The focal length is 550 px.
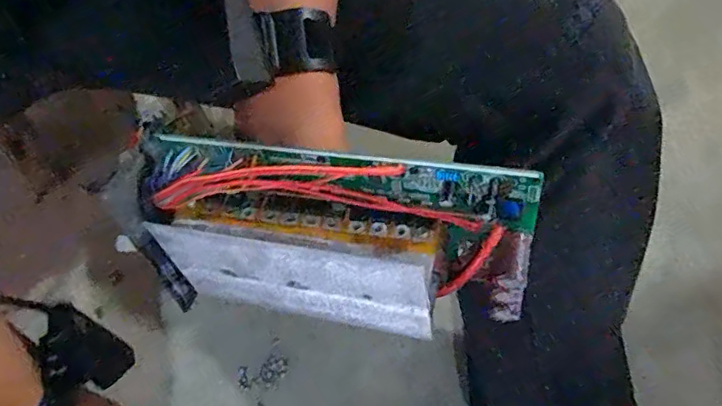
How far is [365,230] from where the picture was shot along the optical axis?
0.286 metres

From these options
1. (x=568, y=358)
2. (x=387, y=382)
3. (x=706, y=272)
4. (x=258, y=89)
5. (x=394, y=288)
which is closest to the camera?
(x=394, y=288)

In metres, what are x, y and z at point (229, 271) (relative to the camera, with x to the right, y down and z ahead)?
(-0.073, 0.038, 0.306)

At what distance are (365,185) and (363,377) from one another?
0.361 metres

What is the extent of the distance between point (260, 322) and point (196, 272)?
0.978ft

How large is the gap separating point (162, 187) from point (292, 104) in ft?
0.282

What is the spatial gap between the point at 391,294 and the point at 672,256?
530mm

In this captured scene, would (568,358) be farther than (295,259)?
Yes

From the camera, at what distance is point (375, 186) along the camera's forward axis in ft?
0.918

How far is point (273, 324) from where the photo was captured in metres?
0.601

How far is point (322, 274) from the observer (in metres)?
0.278

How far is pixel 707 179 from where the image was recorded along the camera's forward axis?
684mm

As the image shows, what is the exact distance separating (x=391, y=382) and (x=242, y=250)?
35.8 cm

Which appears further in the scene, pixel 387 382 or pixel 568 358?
pixel 387 382

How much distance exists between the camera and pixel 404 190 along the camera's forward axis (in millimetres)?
277

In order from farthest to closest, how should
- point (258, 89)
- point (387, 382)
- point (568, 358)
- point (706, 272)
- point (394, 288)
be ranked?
point (706, 272) → point (387, 382) → point (568, 358) → point (258, 89) → point (394, 288)

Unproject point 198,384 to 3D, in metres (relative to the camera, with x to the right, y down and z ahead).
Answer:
(-0.175, 0.196, 0.597)

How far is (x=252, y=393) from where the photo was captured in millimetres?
590

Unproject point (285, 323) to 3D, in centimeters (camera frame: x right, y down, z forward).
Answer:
(-8.2, 13.1, 59.9)

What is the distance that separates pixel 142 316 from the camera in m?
0.616

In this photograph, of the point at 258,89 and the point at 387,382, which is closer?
the point at 258,89

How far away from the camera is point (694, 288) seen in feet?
2.134

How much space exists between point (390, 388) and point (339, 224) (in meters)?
0.349
